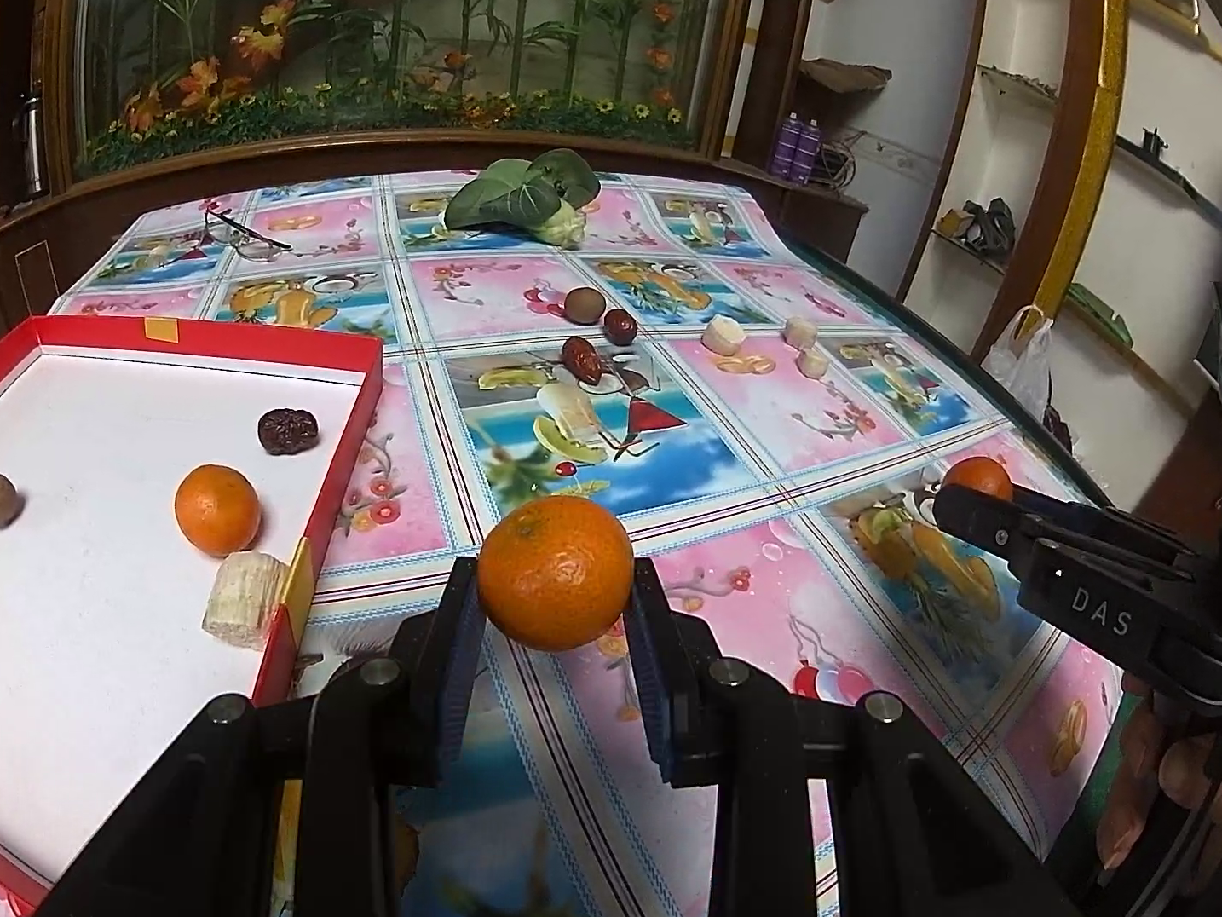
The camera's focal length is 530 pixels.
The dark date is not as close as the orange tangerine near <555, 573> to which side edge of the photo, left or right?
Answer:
right
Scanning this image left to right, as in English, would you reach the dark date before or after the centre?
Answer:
before
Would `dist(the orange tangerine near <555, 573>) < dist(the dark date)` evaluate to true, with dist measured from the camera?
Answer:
yes
